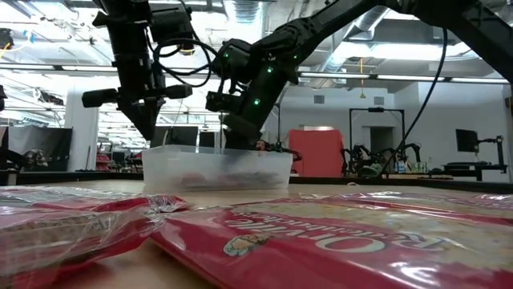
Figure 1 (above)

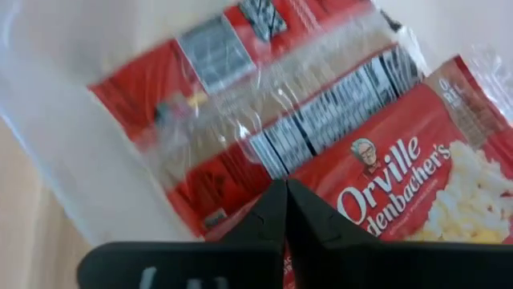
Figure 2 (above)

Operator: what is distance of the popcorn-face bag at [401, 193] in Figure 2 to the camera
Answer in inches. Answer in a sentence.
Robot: The depth of the popcorn-face bag at [401, 193] in Figure 2 is 4.7 in.
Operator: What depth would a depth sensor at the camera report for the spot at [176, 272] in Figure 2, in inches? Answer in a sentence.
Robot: The spot at [176, 272] in Figure 2 sits 1.3 in from the camera.
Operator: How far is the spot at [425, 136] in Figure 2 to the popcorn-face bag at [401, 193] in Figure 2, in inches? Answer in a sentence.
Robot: From the spot at [425, 136] in Figure 2 to the popcorn-face bag at [401, 193] in Figure 2 it is 1.3 in.
